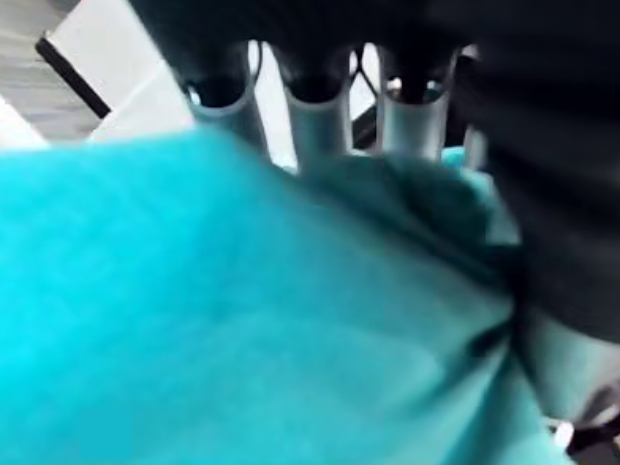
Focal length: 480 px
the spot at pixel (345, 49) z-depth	3 in
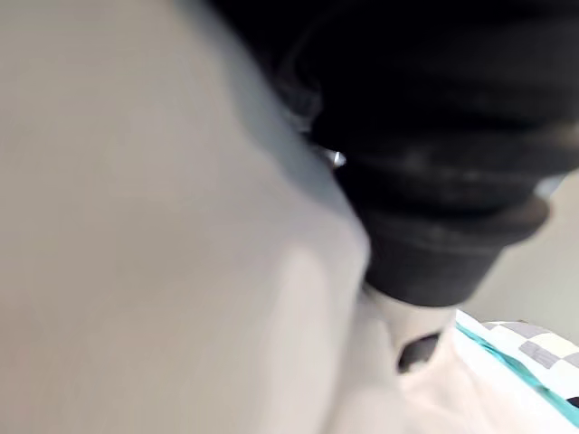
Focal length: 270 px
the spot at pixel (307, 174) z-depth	2 in
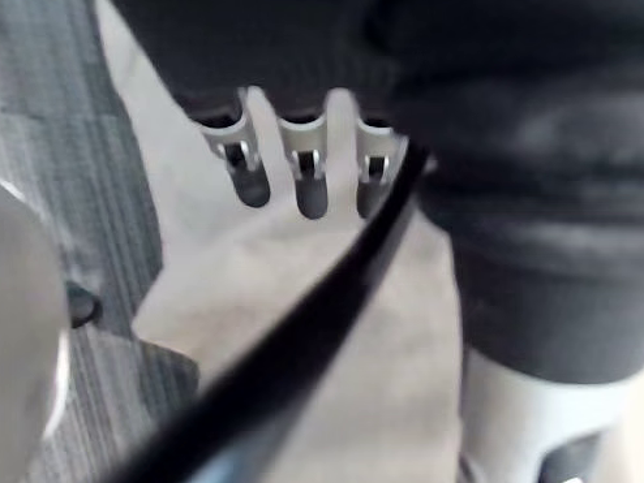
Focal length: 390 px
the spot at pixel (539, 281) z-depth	2 in
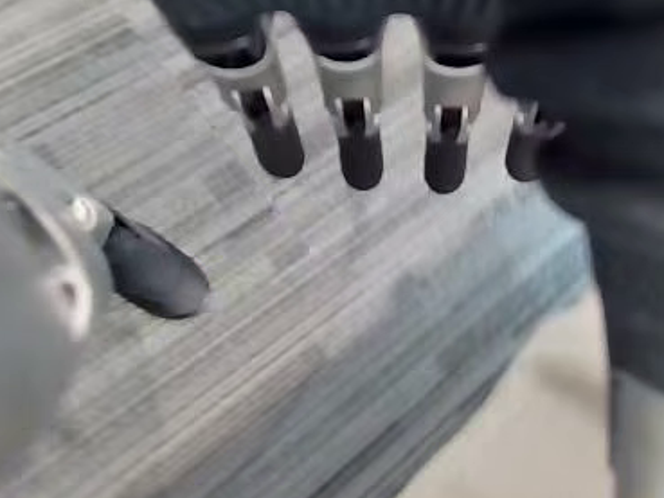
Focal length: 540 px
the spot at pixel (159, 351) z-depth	22 in
